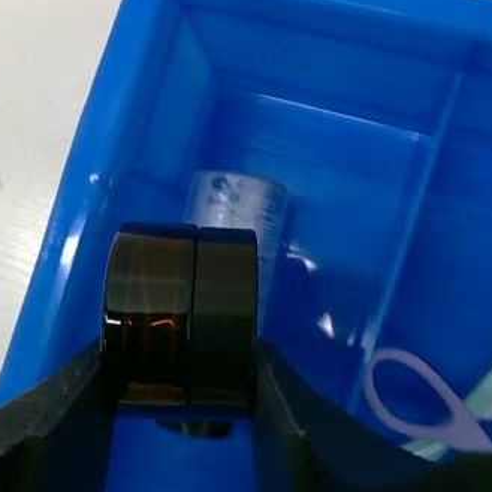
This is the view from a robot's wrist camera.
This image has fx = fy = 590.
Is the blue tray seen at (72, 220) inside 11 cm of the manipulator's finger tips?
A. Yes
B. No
A. Yes

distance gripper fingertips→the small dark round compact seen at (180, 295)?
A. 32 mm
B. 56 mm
A. 32 mm

